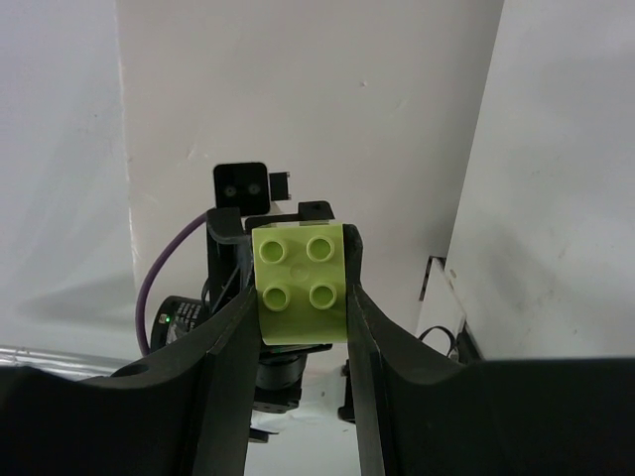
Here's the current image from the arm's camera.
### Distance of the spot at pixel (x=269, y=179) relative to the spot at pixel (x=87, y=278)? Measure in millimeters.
about 694 mm

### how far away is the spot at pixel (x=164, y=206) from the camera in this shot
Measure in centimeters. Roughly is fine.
about 70 cm

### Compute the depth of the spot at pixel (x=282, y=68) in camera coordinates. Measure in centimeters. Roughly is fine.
about 61 cm

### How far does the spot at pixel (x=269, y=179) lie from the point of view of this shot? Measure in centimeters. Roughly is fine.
about 31 cm

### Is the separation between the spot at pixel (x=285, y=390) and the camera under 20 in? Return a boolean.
true

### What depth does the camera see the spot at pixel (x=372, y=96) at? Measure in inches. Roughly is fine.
about 24 in

